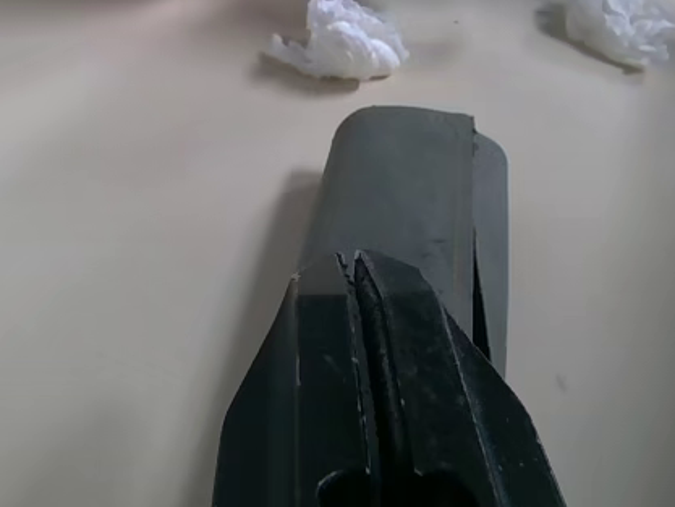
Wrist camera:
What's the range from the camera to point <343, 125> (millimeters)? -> about 216mm
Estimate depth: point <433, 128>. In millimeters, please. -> about 212mm
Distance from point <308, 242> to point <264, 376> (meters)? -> about 0.118m
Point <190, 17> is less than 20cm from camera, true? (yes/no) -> no
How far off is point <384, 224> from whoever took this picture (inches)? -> about 7.1in
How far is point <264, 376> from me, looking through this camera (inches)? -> about 2.7in
